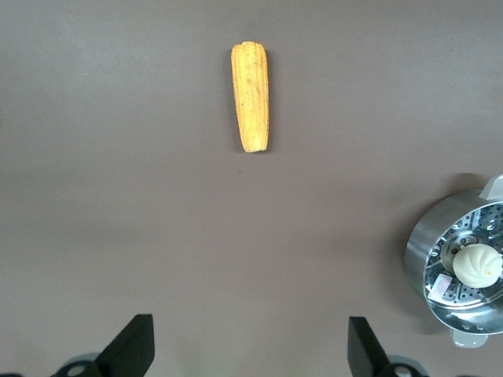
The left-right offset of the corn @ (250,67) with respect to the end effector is 1 inch left.
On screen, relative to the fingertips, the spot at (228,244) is higher.
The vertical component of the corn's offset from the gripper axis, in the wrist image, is 8 inches up.
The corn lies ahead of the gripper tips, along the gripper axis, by 13 inches.
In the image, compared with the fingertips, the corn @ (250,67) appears higher.
